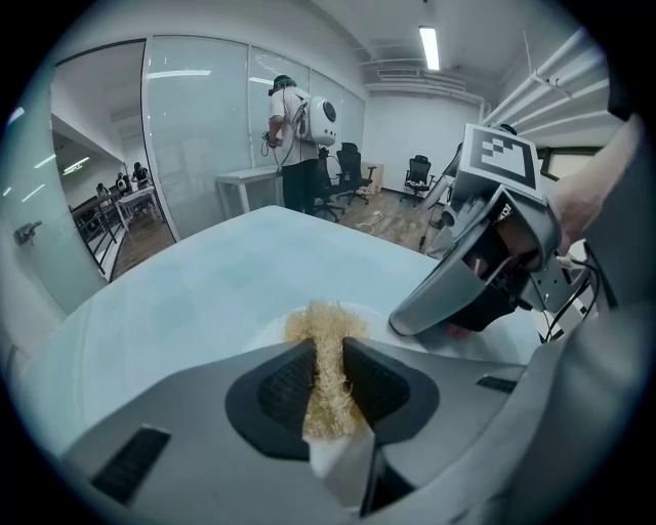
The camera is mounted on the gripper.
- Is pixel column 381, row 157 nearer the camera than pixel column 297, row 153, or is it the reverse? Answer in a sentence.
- It's pixel column 297, row 153.
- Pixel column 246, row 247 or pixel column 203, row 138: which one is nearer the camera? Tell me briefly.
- Pixel column 246, row 247.
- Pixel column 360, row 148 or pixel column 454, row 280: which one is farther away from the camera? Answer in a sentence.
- Pixel column 360, row 148 is further.
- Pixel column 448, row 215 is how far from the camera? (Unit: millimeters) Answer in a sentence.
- The depth is 129 millimeters.
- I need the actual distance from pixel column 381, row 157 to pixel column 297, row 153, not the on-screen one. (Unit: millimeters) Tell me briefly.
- Best guess: 3476 millimeters.
